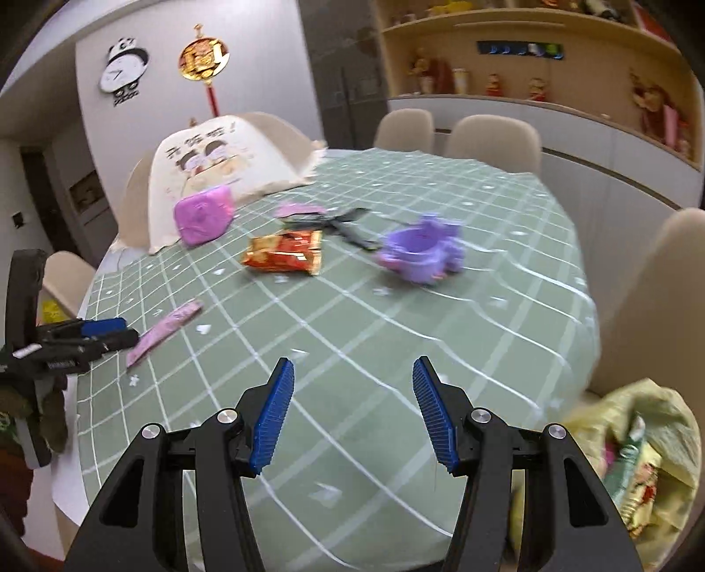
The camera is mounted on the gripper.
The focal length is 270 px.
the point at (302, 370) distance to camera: 19.3 cm.
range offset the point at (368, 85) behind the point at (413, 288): 111.9 cm.
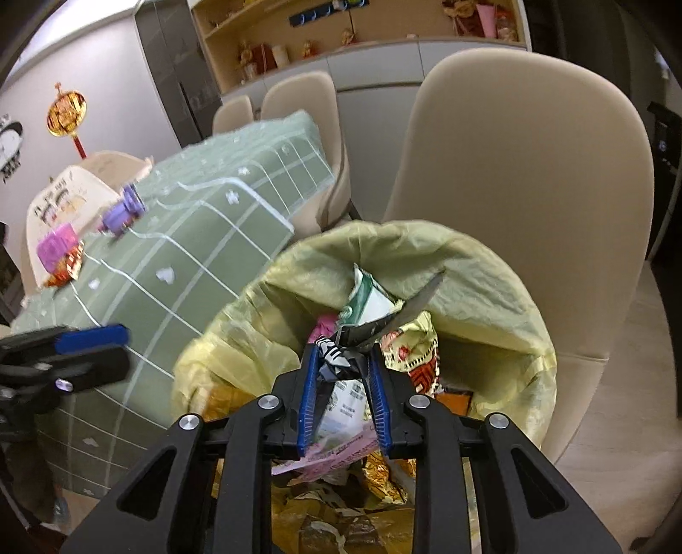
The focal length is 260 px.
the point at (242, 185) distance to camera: 24.2 cm.
